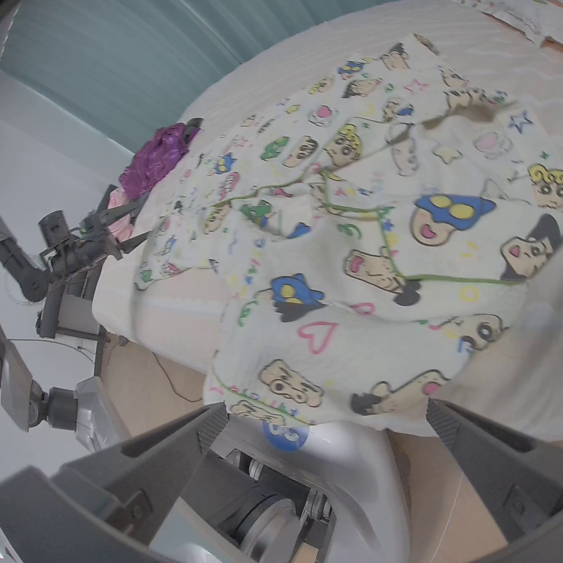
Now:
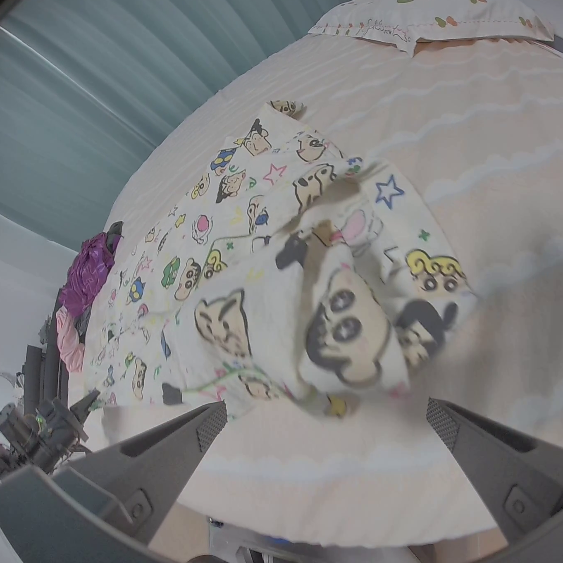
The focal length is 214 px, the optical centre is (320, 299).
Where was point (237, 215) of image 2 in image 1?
[368, 109]
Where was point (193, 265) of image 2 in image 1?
[308, 141]
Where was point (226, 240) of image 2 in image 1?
[362, 120]
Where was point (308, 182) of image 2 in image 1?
[460, 94]
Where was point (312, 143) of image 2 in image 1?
[453, 75]
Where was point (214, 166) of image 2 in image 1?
[341, 71]
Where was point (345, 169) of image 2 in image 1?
[493, 96]
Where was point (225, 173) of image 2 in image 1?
[356, 78]
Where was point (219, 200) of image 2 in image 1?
[346, 96]
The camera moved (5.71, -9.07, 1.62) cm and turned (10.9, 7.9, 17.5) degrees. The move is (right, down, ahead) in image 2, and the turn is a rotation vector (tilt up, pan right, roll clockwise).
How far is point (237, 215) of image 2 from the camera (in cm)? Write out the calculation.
In image 1: (368, 109)
Lens distortion: too large to triangulate
Depth ≈ 22.1 cm
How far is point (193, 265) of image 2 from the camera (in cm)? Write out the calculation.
In image 1: (308, 141)
Lens distortion: too large to triangulate
Depth ≈ 23.6 cm
